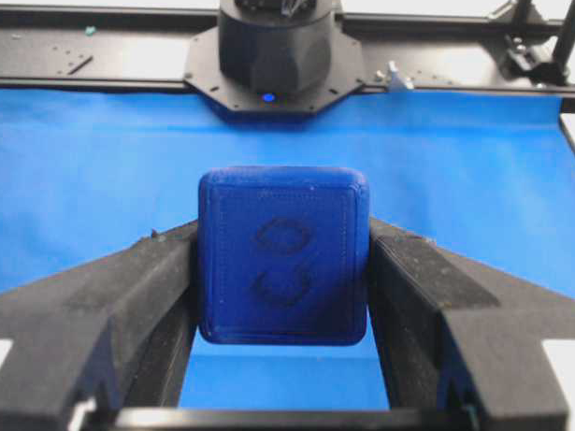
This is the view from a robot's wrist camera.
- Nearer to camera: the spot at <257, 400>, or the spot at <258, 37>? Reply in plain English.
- The spot at <257, 400> is closer to the camera.
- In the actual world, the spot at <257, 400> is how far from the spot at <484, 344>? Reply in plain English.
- Estimated: 34.7 centimetres.
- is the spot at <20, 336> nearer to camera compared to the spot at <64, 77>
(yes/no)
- Yes.
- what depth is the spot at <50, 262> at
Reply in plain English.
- Its depth is about 49.3 centimetres.
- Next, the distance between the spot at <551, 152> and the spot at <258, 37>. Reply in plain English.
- Estimated: 32.4 centimetres.
